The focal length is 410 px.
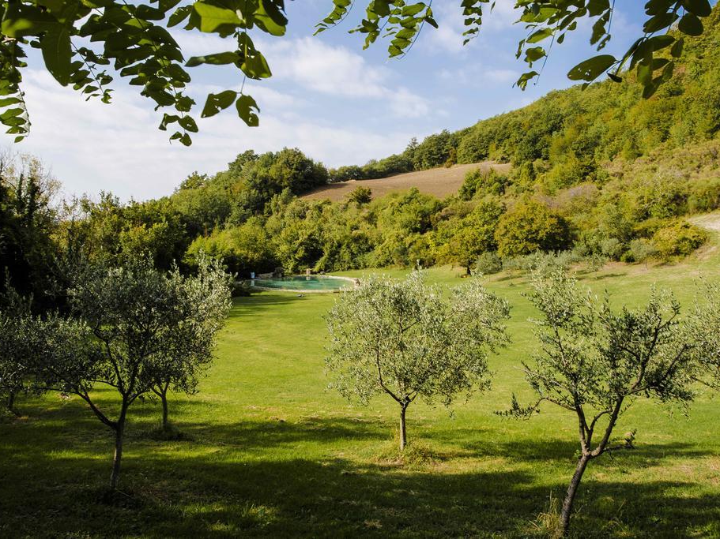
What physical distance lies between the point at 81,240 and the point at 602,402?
42.1 metres

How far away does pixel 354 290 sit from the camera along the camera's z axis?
580 inches

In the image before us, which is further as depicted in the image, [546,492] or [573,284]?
[546,492]

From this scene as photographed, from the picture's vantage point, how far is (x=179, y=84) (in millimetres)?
2445

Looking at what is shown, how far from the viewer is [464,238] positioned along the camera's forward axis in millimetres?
52245

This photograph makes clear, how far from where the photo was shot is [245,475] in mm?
11432

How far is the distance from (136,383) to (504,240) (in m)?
44.4

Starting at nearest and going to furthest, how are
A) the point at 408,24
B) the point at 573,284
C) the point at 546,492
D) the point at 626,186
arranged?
the point at 408,24 < the point at 573,284 < the point at 546,492 < the point at 626,186

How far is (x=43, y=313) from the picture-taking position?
91.2 ft

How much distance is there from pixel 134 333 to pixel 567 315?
9.94 meters

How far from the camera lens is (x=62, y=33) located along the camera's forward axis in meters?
1.47

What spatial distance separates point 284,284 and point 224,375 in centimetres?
3987

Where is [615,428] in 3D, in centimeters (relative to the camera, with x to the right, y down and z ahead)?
(986, 616, 1577)

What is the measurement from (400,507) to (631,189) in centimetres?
5411

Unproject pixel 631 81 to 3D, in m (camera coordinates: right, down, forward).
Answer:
(51.66, -35.80, 77.79)

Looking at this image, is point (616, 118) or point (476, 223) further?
point (616, 118)

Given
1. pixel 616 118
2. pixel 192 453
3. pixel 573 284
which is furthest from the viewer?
pixel 616 118

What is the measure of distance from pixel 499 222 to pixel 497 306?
35.6 m

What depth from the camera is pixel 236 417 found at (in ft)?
56.7

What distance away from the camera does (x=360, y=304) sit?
1418 centimetres

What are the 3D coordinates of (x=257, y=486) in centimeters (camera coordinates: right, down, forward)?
(-263, 558, 1069)

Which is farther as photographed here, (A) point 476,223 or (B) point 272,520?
(A) point 476,223

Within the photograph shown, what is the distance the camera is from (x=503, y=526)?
880 cm
